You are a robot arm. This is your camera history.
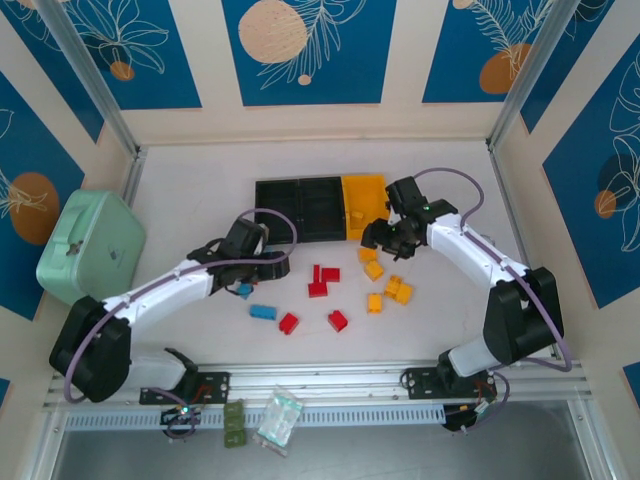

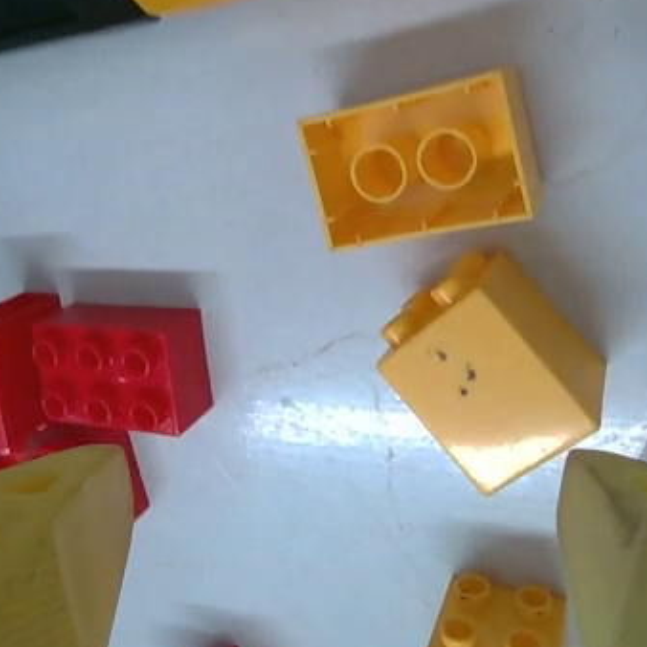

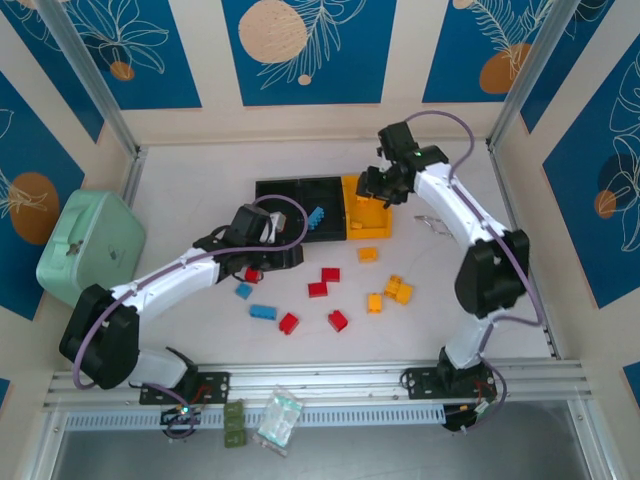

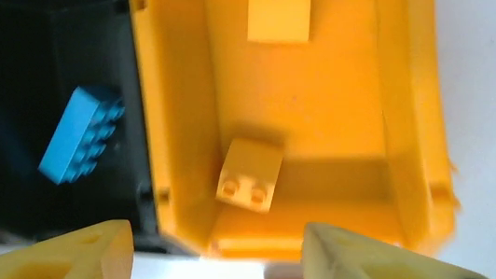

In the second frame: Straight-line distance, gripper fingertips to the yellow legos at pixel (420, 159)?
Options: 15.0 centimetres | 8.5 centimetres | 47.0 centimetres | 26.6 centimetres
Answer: 8.5 centimetres
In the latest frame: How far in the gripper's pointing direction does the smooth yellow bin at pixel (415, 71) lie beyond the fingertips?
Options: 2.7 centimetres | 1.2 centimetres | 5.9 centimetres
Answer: 5.9 centimetres
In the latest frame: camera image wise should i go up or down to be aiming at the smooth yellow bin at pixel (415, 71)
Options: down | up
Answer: up
